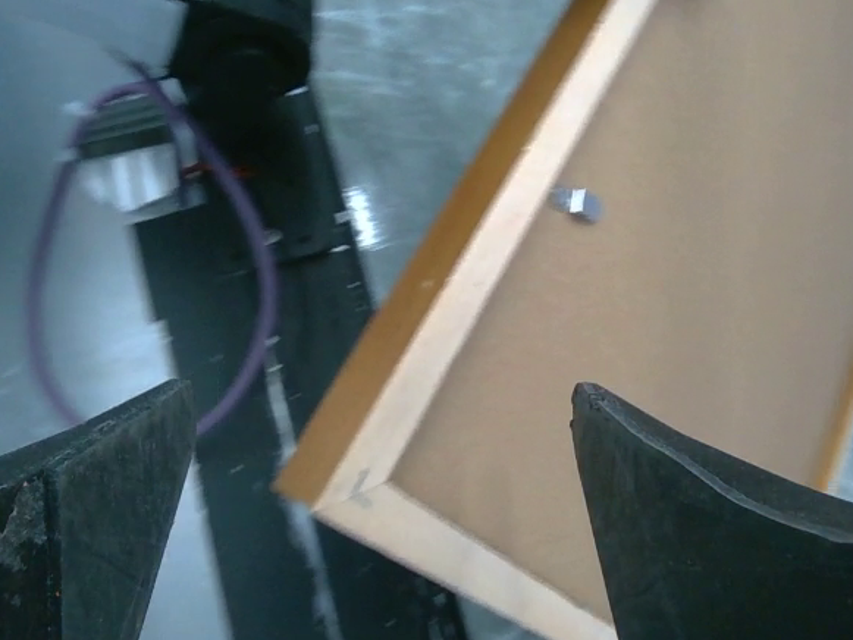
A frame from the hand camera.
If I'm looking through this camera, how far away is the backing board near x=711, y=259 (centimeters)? ~26 cm
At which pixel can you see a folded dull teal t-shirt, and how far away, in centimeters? no folded dull teal t-shirt in view
